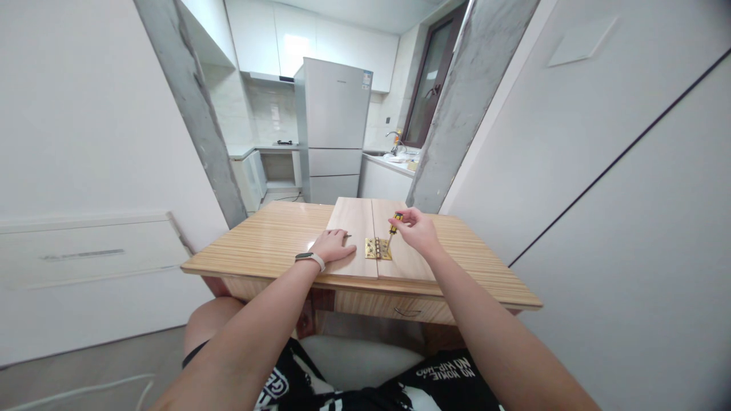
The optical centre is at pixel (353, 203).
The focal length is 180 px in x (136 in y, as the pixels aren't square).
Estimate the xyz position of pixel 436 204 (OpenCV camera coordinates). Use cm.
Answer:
(43.4, 0.8, 93.3)

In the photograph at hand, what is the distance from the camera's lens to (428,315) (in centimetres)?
48.0

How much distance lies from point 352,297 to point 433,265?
0.255m

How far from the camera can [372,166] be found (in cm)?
170.6

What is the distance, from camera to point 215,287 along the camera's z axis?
1.737 ft

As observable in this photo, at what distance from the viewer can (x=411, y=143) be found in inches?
88.32

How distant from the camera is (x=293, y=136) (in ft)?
8.438

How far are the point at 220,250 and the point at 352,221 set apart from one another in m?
0.418

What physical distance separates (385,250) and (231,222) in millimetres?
555

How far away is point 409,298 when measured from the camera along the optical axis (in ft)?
1.421

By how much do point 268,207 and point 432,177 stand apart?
81.7 centimetres

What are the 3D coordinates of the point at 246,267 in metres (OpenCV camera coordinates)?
(-0.269, 0.215, 0.449)

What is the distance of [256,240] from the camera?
0.559 meters

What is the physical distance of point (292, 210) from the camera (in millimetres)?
782

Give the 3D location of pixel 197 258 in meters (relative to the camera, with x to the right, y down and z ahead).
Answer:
(-0.418, 0.196, 0.476)

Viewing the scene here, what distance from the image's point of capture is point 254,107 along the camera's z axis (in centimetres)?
237.2

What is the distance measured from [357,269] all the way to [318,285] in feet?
0.348
